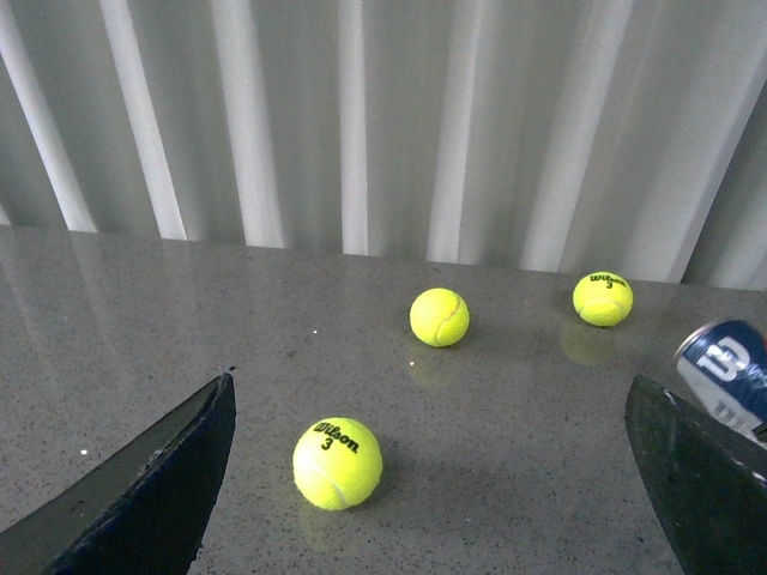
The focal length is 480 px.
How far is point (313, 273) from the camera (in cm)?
69.5
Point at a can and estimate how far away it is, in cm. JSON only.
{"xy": [720, 359], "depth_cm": 32.9}
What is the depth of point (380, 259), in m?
0.739
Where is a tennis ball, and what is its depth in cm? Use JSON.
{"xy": [337, 455], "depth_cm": 34.9}
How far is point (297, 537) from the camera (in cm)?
35.3
